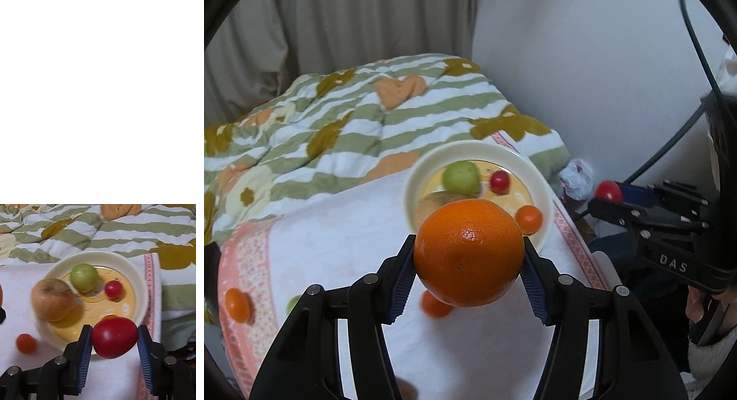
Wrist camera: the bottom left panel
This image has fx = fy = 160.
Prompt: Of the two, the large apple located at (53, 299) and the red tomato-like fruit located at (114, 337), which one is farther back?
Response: the large apple

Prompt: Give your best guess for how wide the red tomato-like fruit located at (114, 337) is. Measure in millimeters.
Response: 33 millimeters

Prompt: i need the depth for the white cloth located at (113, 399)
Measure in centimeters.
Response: 19.2 centimeters

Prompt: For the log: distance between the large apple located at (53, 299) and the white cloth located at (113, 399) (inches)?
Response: 6.7 inches

